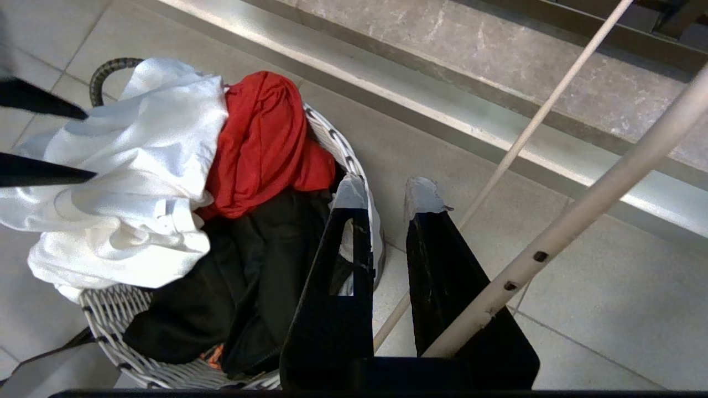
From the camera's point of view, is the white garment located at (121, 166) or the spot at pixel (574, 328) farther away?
spot at pixel (574, 328)
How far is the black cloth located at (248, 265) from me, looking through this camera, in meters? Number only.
0.41
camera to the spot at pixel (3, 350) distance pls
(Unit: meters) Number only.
0.78
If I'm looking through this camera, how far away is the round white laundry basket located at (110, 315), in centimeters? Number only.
43
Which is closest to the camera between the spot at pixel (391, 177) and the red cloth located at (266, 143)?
red cloth located at (266, 143)
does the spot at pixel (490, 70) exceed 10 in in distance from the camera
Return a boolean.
True
